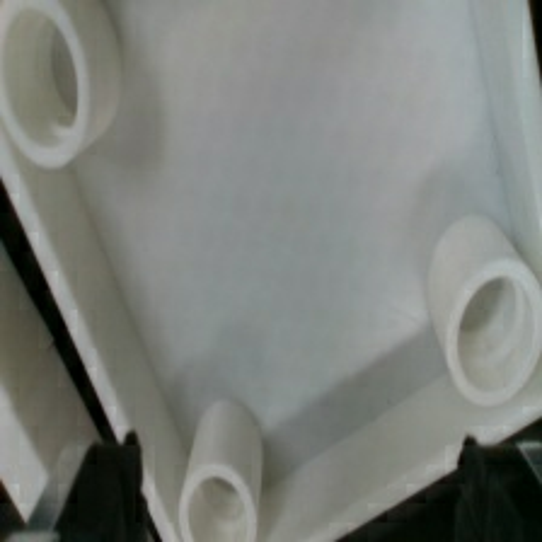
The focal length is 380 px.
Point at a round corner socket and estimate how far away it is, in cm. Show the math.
Location: (223, 460)
Endpoints: (187, 470), (259, 476)
Apparent size = sqrt((259 - 187)**2 + (476 - 470)**2) = 72 px
True size ~ 3.3 cm
Distance from the camera = focal length * true size / apparent size = 380 * 3.3 / 72 = 17.4 cm
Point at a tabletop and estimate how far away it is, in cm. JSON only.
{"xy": [291, 218], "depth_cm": 16.2}
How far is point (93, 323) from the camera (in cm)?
15.2
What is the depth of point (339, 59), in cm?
14.6
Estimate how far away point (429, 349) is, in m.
0.171
